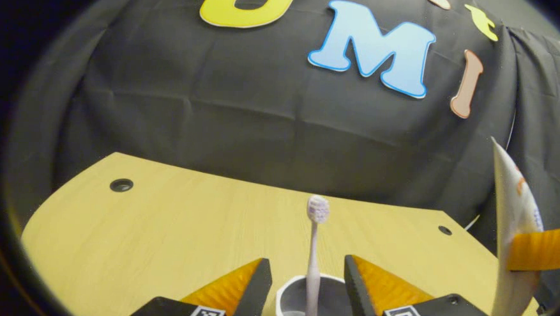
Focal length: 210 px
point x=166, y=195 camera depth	15.6 inches.
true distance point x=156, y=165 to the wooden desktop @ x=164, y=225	11.1 inches.
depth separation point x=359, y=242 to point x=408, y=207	11.3 inches.
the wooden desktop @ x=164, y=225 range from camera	12.0 inches.
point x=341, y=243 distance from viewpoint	14.2 inches.
